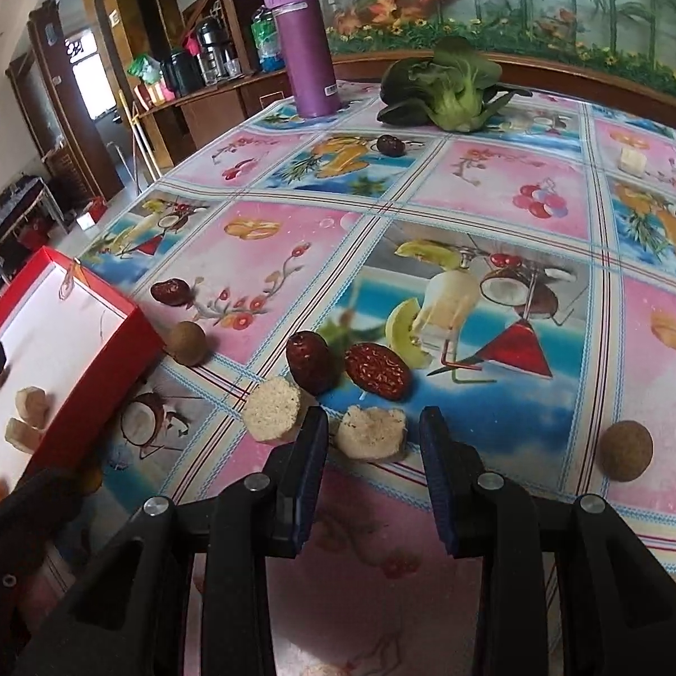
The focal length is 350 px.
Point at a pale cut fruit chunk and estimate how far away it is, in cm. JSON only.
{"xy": [372, 433], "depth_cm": 11.5}
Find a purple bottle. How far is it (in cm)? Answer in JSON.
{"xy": [307, 49], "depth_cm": 33.1}
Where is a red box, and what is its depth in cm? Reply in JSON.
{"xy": [114, 363], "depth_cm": 13.4}
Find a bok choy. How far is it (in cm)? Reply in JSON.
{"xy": [450, 91], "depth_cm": 26.5}
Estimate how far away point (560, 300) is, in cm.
15.6
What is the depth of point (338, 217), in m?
0.223
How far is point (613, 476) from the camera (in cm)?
9.8
